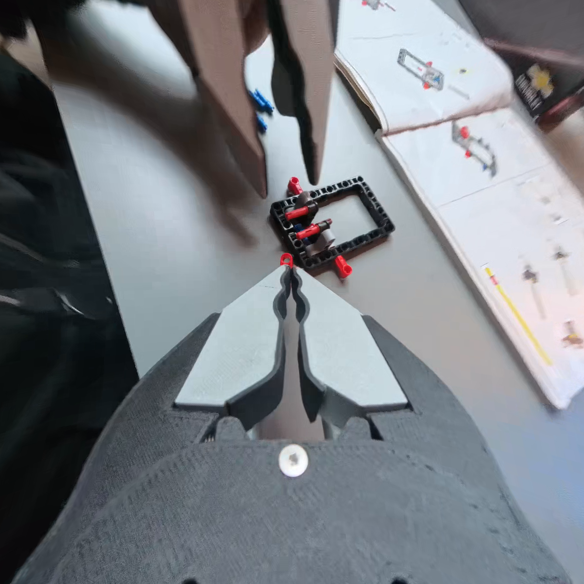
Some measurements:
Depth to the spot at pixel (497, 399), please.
Approximately 180 mm.
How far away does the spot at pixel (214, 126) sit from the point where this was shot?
Approximately 198 mm.
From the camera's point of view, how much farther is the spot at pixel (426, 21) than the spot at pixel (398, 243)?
Approximately 96 mm.
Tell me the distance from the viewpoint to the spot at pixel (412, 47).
Approximately 278 mm.
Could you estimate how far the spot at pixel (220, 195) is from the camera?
Approximately 183 mm.
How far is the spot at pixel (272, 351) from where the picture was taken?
Approximately 80 mm.
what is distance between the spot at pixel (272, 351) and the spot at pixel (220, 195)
Approximately 145 mm.
